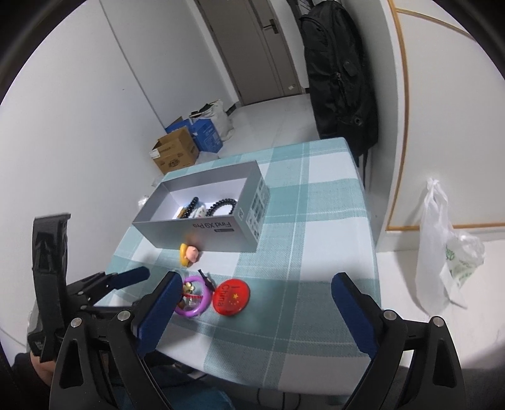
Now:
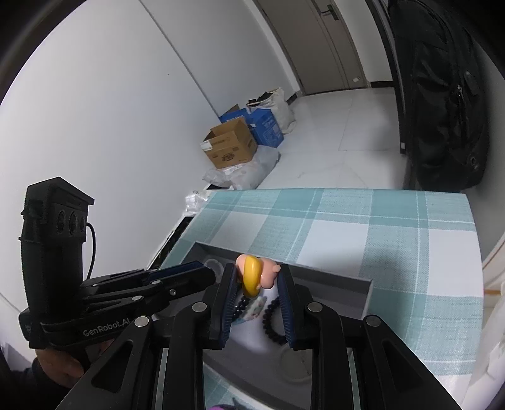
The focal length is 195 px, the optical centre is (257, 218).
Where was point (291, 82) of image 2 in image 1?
[231, 94]
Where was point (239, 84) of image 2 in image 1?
[183, 97]
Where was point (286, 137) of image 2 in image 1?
[225, 143]
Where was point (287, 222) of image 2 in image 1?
hidden
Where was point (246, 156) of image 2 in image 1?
[190, 160]
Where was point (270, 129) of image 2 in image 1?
[210, 136]
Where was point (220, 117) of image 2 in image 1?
[166, 128]
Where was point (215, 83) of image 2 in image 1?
[162, 97]
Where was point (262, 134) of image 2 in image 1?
[203, 142]
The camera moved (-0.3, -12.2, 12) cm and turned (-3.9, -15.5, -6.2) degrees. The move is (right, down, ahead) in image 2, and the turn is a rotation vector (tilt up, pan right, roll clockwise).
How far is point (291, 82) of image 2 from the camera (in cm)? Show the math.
Same point in image 1: (231, 94)
Lens distortion: too large to triangulate
Depth ≈ 196.0 cm
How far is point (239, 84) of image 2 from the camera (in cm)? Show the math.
Same point in image 1: (183, 97)
Lens distortion: too large to triangulate
Depth ≈ 132.9 cm
